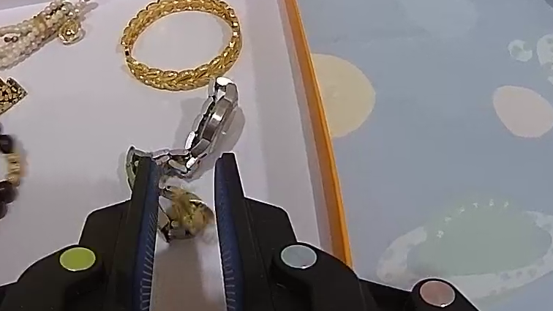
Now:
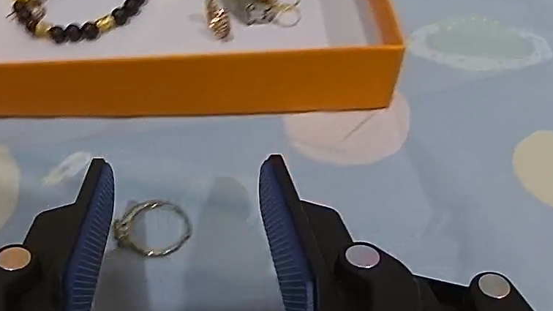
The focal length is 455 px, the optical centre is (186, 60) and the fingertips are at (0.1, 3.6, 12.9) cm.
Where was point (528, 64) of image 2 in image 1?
[541, 273]
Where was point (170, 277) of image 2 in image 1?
out of view
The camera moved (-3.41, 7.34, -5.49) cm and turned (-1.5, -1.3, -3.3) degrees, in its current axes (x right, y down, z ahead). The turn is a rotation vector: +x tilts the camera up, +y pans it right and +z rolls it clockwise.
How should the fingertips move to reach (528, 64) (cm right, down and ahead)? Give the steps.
Same point in image 1: (541, 273)
Lens distortion: too large to triangulate
Depth by eye ≈ 15.9 cm
Right of the camera ≈ 15.1 cm
Down from the camera ≈ 0.2 cm
Offset = (right, down, depth) − fingertips = (15.1, 0.2, 15.9) − (0.1, 3.6, 12.9) = (15.0, -3.4, 3.0) cm
Would the fingertips close on that exact spot? no
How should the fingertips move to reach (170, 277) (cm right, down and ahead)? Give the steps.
Same point in image 1: out of view, so can't triangulate
Depth by eye ≈ 12.7 cm
Right of the camera ≈ -0.5 cm
Down from the camera ≈ 6.6 cm
Offset = (right, down, depth) − fingertips = (-0.5, 6.6, 12.7) − (0.1, 3.6, 12.9) = (-0.6, 3.0, -0.2) cm
Would the fingertips close on that exact spot? no
